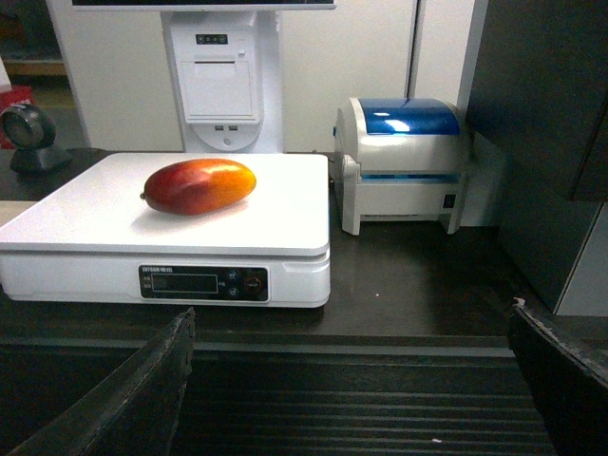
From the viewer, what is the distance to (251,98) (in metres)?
0.609

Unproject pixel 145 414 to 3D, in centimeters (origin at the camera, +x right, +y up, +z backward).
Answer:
(-3.2, -3.5, -7.5)

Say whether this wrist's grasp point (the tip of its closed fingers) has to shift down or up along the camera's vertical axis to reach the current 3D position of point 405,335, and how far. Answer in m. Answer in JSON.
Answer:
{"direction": "down", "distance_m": 0.079}

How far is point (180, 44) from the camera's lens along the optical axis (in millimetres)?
572

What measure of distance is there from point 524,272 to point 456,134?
0.197 metres

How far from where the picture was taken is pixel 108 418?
65 millimetres

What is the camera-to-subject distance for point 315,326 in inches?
15.84

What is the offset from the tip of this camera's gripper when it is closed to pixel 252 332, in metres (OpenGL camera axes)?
(-0.069, -0.075, -0.291)

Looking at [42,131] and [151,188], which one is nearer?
[151,188]

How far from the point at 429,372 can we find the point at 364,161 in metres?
0.271

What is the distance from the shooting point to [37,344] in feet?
1.344

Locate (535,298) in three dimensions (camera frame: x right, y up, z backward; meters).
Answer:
(0.261, -0.071, -0.442)

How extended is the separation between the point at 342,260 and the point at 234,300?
177mm

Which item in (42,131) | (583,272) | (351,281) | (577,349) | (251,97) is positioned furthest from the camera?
(42,131)

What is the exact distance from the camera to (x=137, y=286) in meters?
0.390

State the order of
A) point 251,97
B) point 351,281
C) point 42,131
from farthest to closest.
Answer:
1. point 42,131
2. point 251,97
3. point 351,281

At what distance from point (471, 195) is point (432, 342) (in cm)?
25.3

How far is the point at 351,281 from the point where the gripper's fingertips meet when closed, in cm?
37.5

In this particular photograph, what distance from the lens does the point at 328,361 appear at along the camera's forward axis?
0.410m

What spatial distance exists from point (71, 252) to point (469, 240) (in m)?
0.502

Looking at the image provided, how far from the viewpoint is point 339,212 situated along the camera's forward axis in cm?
61.7

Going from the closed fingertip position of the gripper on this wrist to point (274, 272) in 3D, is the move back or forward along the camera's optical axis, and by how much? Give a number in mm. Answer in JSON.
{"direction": "forward", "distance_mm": 280}

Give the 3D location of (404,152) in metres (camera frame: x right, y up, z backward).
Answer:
(0.124, 0.112, -0.505)

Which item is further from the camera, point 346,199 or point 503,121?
point 346,199

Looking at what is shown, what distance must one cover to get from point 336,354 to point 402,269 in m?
0.154

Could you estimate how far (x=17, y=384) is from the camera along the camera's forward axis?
1.428 ft

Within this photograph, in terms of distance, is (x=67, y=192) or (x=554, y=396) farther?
(x=67, y=192)
